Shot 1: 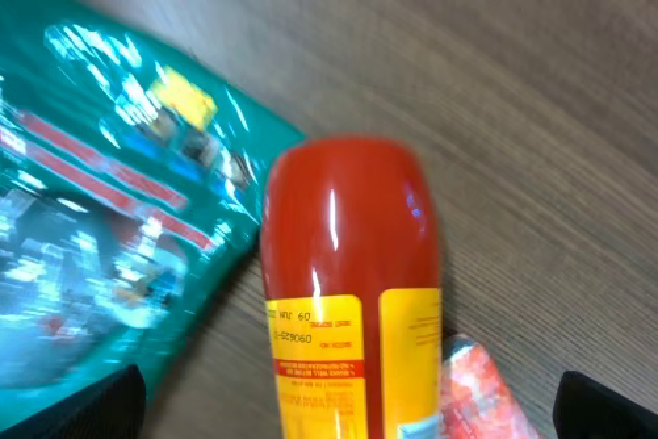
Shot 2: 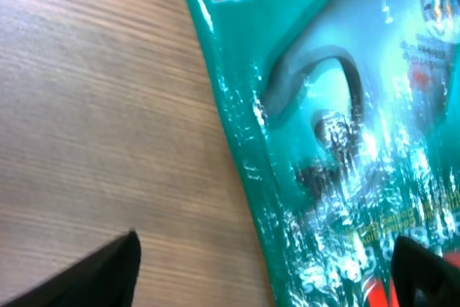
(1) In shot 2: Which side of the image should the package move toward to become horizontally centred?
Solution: left
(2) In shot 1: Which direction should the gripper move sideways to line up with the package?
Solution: left
